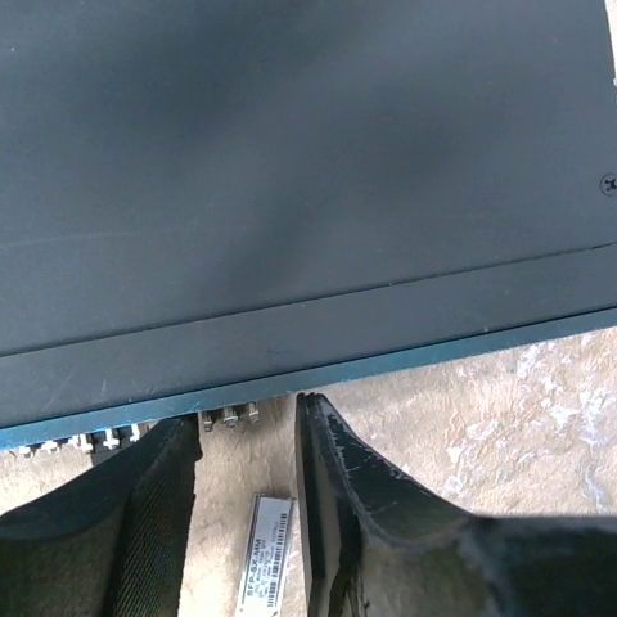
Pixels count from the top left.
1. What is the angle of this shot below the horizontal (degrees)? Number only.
81
